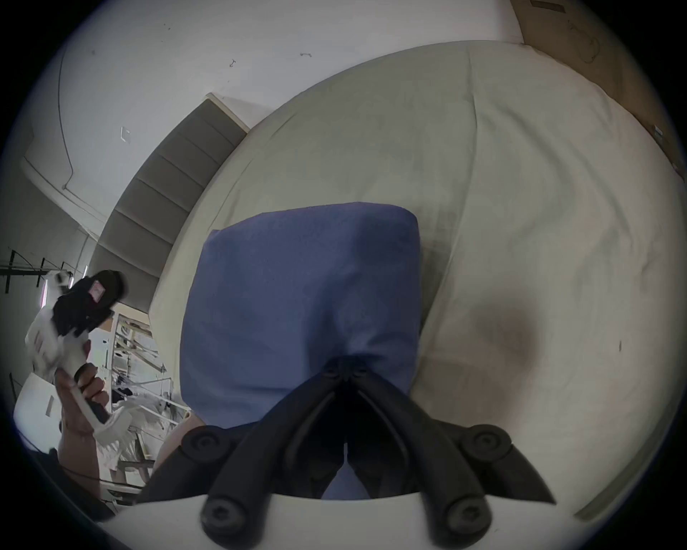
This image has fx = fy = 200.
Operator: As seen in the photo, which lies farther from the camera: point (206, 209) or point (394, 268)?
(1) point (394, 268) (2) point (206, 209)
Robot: (2)
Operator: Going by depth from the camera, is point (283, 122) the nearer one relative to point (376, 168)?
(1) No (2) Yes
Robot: (1)
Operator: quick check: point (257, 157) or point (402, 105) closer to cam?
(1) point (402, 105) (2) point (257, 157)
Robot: (1)
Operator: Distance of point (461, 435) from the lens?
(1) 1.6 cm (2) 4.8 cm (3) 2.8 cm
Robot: (2)
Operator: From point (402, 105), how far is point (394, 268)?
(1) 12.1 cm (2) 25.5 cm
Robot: (2)
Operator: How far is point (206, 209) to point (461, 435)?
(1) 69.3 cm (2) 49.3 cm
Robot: (1)
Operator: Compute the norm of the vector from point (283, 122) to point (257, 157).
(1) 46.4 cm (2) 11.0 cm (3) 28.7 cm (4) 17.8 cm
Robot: (4)
